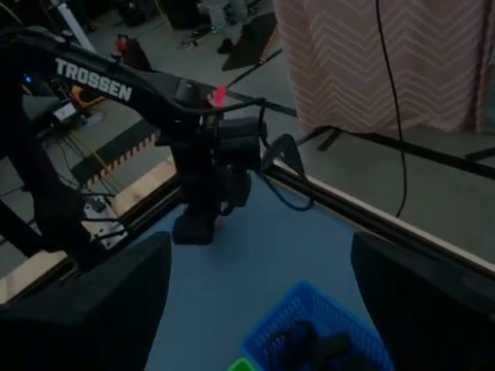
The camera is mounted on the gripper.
pointing at the blue basket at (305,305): required horizontal and vertical move
Give it in m. Round it.

Right: 0.08 m; down: 0.23 m.

